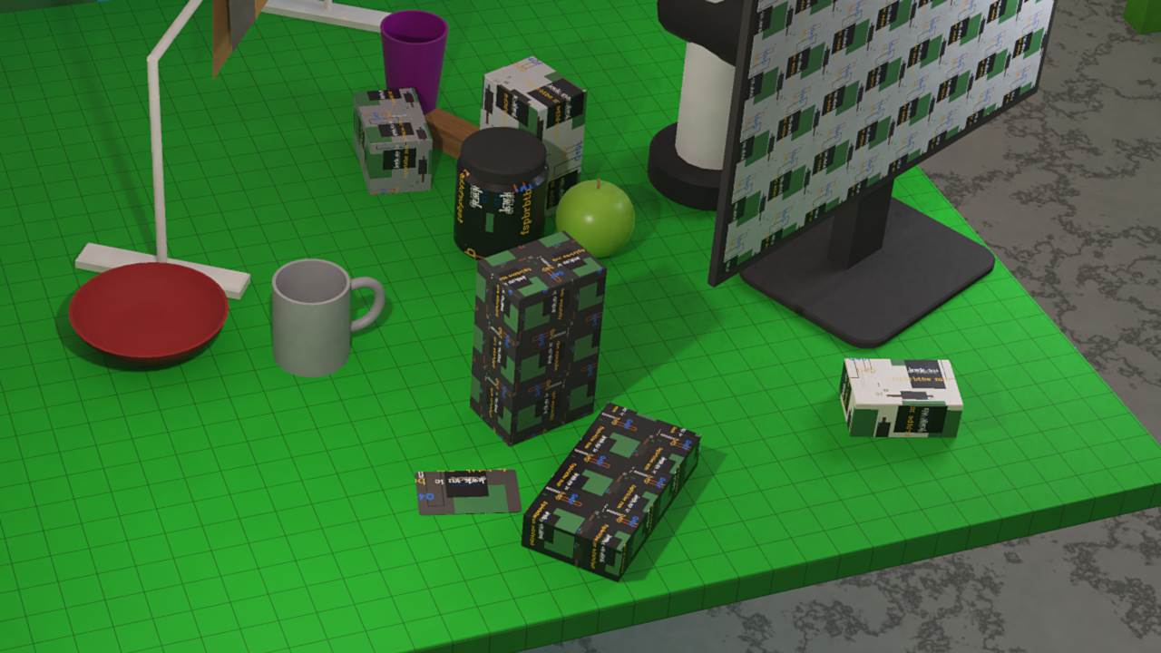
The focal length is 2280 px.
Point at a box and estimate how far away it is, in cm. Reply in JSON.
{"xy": [392, 141], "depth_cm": 222.2}
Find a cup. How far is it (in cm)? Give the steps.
Position in the image: (414, 53)
Opposite edges: (383, 56), (442, 66)
Apparent size = √((442 − 383)² + (66 − 56)²) = 60 px
Real size ≈ 6.1 cm
Depth = focal length × real size / apparent size = 2280 × 6.1 / 60 = 231.8 cm
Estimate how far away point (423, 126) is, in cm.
224.7
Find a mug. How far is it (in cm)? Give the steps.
Position in the image: (317, 316)
Opposite edges: (328, 261), (328, 374)
Apparent size = 374 − 261 = 113 px
Real size ≈ 10.0 cm
Depth = focal length × real size / apparent size = 2280 × 10.0 / 113 = 201.8 cm
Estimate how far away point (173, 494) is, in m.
1.889
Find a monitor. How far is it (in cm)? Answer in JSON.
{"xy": [846, 146], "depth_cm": 205.5}
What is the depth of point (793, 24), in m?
1.887
